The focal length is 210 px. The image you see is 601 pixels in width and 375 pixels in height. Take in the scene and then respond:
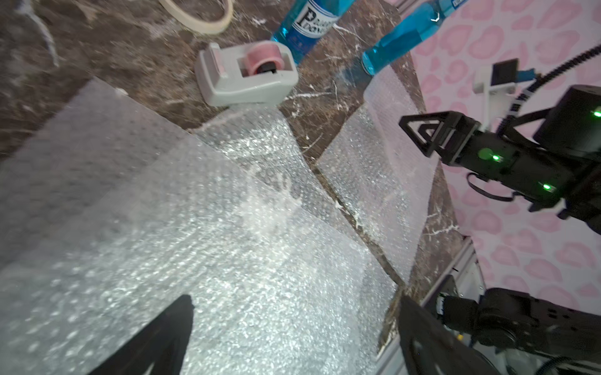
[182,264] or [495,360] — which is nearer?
[182,264]

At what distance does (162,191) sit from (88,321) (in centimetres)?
10.7

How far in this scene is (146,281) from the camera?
185 mm

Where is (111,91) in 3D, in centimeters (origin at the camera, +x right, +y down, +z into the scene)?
(-16.8, -8.3, 19.4)

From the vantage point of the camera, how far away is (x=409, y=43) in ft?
1.314

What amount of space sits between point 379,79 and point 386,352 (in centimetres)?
51.4

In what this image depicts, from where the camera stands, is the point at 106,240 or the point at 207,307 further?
the point at 207,307

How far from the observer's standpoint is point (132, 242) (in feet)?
0.604

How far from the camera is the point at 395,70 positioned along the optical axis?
0.550 metres

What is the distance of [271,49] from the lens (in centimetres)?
23.7

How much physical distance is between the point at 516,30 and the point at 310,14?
617 millimetres

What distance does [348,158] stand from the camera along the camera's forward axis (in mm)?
377

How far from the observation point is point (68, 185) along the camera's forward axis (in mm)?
167

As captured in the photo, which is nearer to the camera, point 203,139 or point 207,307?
point 207,307

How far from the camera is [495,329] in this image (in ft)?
1.182

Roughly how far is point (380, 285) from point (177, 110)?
1.290 feet

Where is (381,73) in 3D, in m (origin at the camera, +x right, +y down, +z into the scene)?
(0.210, -0.255, 0.501)

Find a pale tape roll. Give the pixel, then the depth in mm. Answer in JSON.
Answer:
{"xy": [208, 28], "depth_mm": 256}
